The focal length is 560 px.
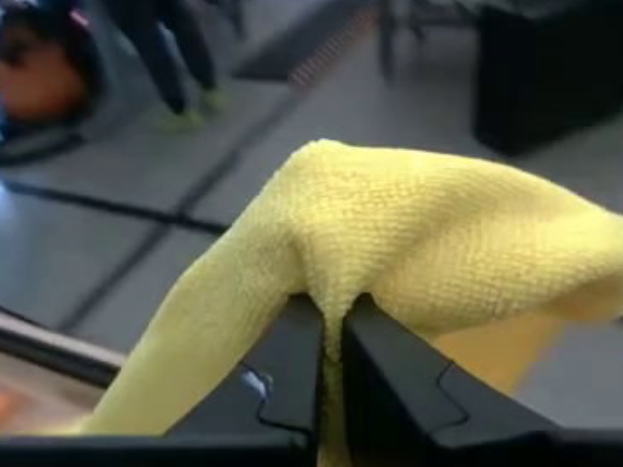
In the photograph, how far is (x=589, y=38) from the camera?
2.113 metres

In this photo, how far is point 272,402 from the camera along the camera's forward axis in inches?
2.51

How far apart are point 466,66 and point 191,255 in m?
1.778

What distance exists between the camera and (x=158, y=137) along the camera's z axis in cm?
271.6

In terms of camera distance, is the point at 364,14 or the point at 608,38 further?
the point at 364,14

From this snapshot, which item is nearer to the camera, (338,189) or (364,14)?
(338,189)

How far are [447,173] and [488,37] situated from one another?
87.92 inches

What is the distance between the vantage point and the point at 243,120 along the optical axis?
9.033 feet

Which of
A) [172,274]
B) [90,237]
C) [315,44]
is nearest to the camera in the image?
[172,274]

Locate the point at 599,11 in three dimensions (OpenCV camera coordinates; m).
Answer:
(1.032, -0.799, 2.059)

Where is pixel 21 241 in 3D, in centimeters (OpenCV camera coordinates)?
(-116.1, 3.1, 220.4)

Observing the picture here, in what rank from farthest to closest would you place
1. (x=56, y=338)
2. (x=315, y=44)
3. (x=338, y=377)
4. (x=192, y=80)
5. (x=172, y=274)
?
1. (x=315, y=44)
2. (x=192, y=80)
3. (x=172, y=274)
4. (x=56, y=338)
5. (x=338, y=377)

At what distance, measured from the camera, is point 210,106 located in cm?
288.6

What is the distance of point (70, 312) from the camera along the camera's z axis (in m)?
1.854

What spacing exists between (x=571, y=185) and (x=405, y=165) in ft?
7.332

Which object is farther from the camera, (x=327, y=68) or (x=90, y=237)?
(x=327, y=68)

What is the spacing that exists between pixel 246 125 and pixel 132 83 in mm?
911

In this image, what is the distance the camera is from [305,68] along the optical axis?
310.6cm

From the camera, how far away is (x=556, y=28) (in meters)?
2.000

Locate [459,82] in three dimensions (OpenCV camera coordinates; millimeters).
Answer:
(718, -740, 2791)

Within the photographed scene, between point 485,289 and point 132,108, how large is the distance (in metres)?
3.150

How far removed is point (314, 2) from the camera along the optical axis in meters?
3.894

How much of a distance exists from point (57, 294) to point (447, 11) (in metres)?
2.181
